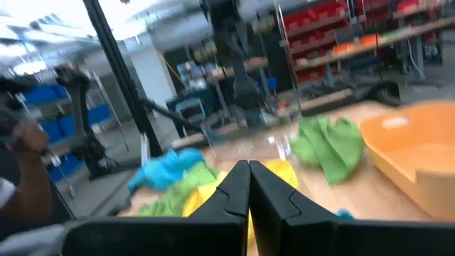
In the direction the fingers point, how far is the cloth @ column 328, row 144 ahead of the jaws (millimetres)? 300 mm or so.
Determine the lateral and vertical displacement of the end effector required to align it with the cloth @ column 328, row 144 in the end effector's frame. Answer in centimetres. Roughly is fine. Go 18 cm to the right and 12 cm down.
